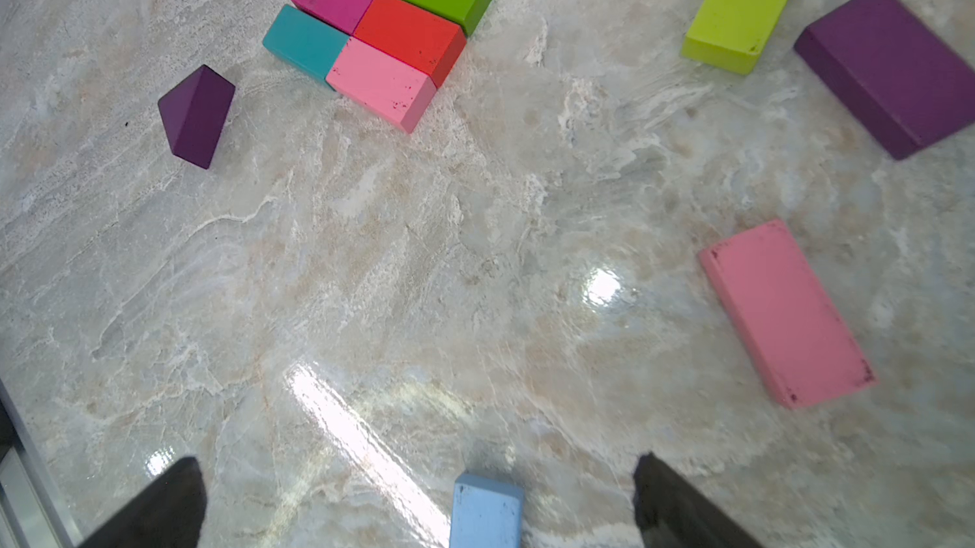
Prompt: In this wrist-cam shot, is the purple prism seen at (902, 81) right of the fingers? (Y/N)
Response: Y.

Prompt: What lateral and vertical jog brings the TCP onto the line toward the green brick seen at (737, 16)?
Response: 132 millimeters right, 80 millimeters up.

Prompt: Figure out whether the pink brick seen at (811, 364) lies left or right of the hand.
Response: Right.

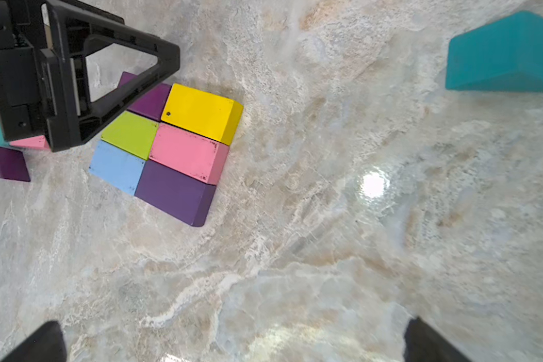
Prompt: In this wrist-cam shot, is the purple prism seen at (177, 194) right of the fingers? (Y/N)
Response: N.

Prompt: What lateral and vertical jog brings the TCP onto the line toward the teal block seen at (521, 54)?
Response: 134 millimeters right, 48 millimeters up.

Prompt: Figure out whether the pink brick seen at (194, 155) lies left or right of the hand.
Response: Left.

